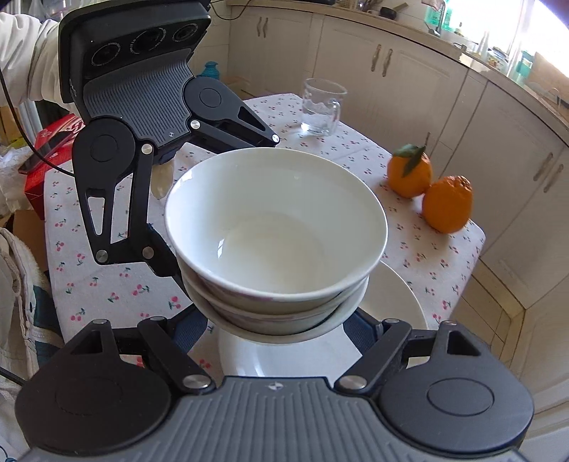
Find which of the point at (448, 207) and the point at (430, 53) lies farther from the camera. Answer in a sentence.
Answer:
Comparing the point at (430, 53) and the point at (448, 207), the more distant object is the point at (430, 53).
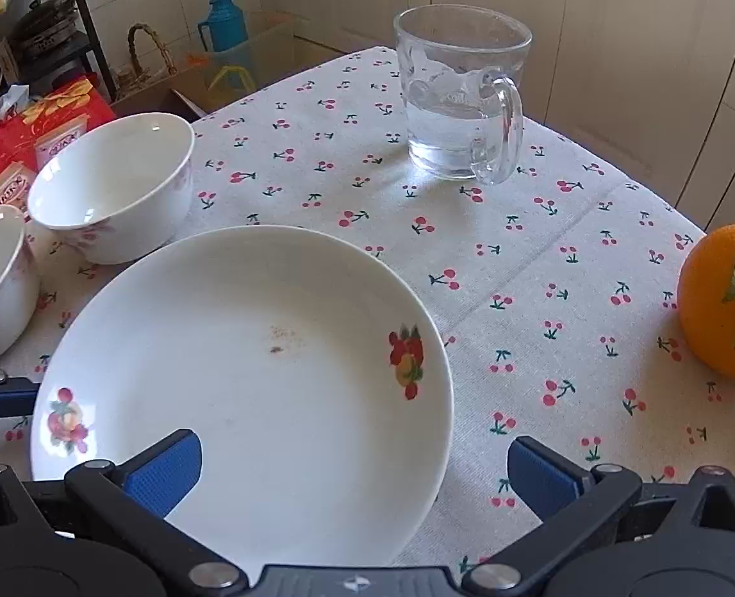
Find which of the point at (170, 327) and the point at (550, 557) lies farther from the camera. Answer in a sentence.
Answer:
Comparing the point at (550, 557) and the point at (170, 327), the more distant object is the point at (170, 327).
